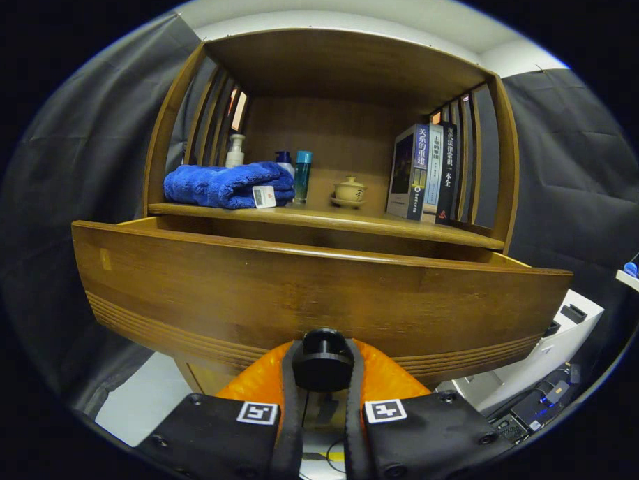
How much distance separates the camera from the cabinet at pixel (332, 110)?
About 579 mm.

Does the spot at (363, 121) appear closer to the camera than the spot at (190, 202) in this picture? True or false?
False.

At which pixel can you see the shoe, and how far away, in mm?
There isn't a shoe in this view.

